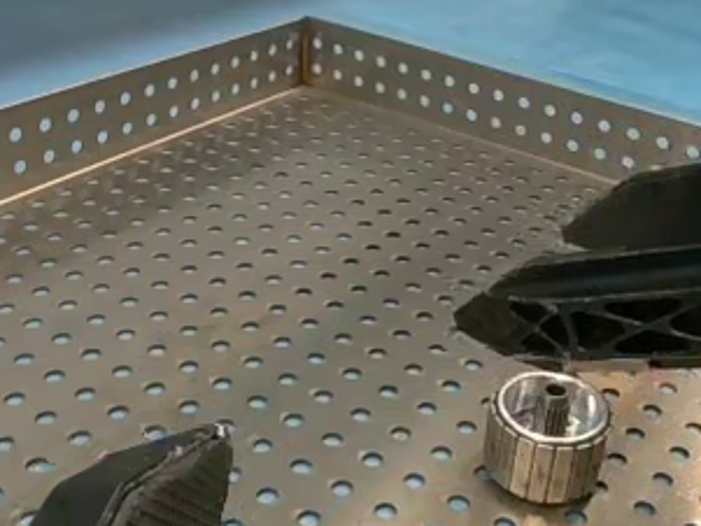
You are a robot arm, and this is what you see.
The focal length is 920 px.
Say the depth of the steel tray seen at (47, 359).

Looks like 0.308 m.

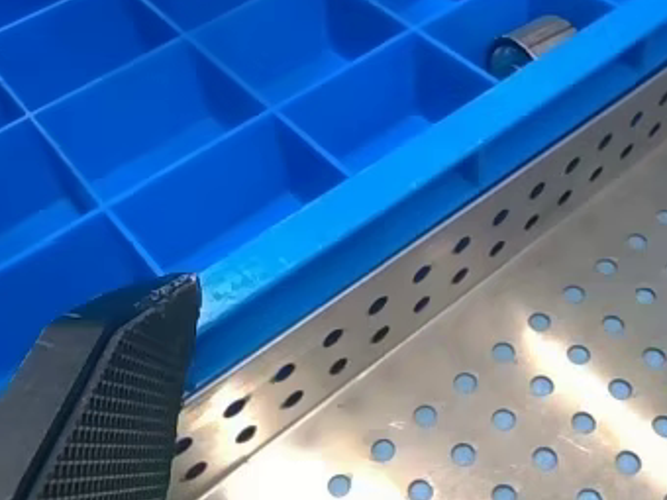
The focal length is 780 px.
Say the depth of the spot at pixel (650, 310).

Looks like 0.233 m.

